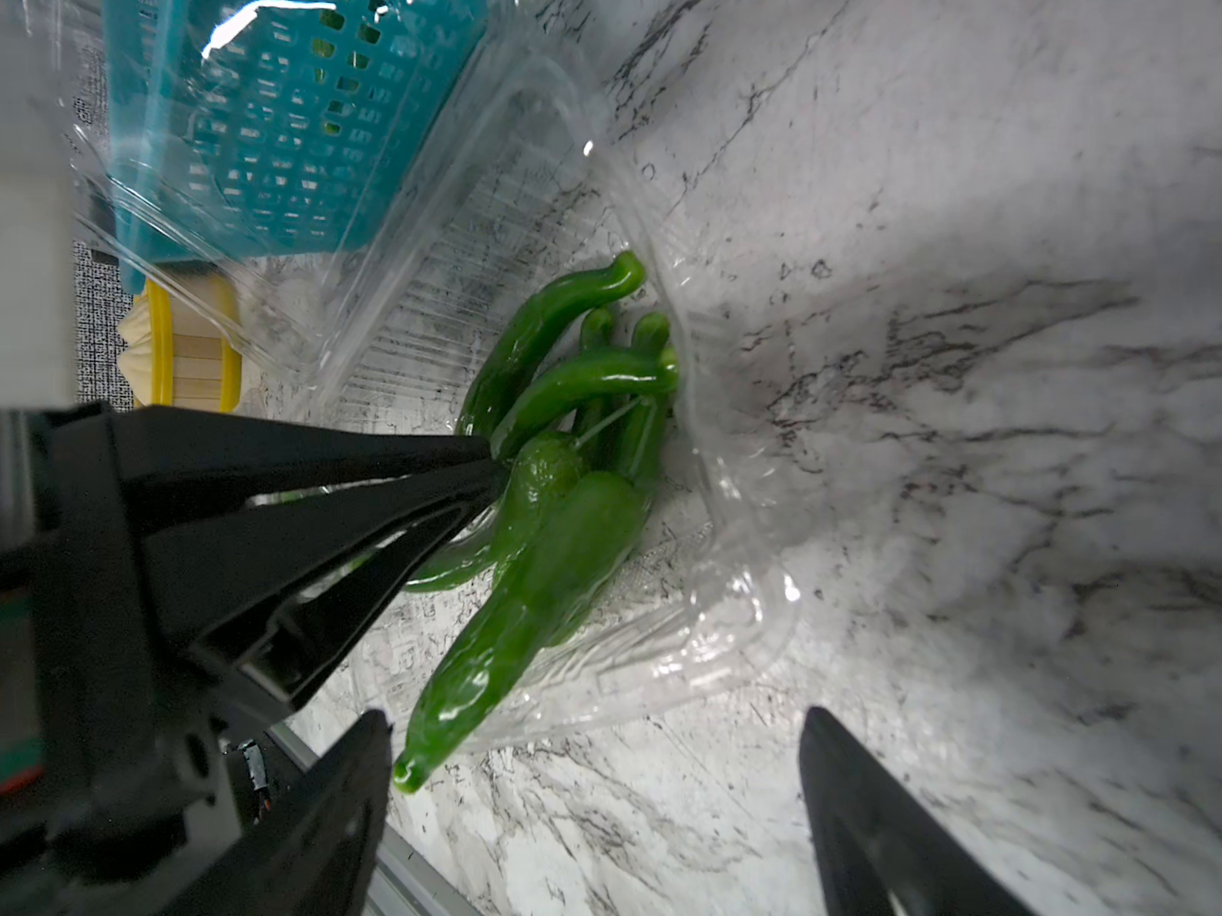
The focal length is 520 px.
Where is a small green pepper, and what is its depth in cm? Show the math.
Pixel: (586, 290)
Edge pixels: (460, 413), (627, 251)
Size in pixels = √((627 − 460)² + (413 − 251)²) = 233 px
Real size ≈ 7.9 cm
Distance = focal length × real size ÷ size in pixels = 520 × 7.9 ÷ 233 = 17.6 cm
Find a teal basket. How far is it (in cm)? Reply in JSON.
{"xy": [273, 104], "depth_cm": 19.6}
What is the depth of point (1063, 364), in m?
0.099
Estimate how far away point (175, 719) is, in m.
0.092
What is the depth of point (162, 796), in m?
0.085
